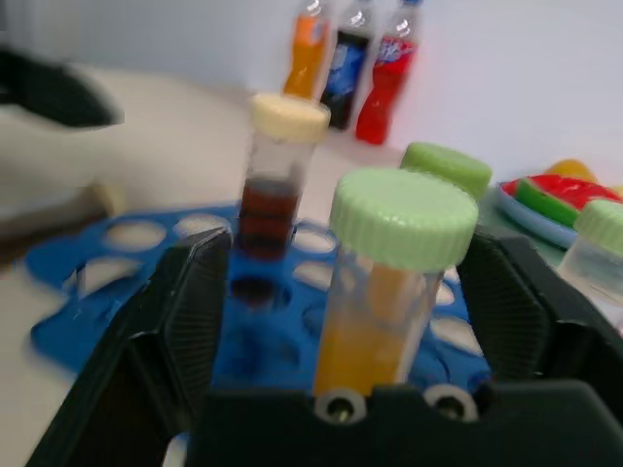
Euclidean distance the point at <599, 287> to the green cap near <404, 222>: 11.1 centimeters.
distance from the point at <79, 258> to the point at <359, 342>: 11.7 centimeters.
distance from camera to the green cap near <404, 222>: 7.8 centimeters.
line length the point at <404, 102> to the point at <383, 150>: 8.6 centimeters.
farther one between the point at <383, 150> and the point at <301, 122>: The point at <383, 150>.
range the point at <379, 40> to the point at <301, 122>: 59.3 centimeters.
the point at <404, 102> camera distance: 64.6 centimeters.
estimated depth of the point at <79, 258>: 15.0 centimeters.
